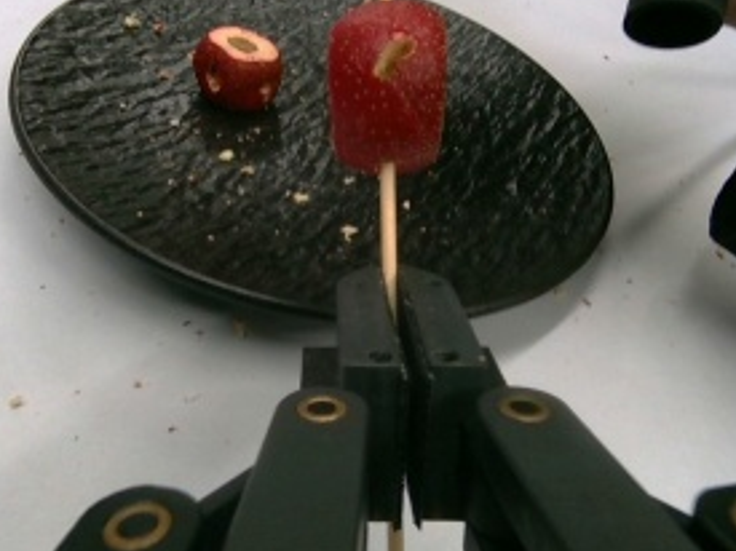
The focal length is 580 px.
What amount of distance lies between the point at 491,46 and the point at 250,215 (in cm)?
15.7

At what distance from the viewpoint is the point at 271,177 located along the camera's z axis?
189 mm

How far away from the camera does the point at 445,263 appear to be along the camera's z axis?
0.173 metres

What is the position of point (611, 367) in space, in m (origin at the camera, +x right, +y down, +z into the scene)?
(0.074, 0.028, 0.182)

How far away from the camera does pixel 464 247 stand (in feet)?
0.593

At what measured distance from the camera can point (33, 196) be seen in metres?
0.171

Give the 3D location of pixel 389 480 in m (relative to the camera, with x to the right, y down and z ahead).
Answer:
(0.003, 0.027, 0.078)

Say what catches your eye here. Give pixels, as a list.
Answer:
- wooden skewer (384,217)

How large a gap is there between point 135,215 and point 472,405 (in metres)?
0.110

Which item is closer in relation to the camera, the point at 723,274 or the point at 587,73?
the point at 723,274

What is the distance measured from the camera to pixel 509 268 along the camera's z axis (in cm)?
17.2

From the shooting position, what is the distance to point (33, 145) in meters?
0.153

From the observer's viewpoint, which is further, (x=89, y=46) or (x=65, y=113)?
(x=89, y=46)

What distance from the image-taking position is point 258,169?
190mm

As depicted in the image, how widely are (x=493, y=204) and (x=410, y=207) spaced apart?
0.030m

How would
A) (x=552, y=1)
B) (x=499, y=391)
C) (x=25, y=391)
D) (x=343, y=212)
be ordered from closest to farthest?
(x=499, y=391) < (x=25, y=391) < (x=343, y=212) < (x=552, y=1)

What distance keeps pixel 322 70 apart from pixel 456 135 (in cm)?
6.2

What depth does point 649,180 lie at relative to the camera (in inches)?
10.36
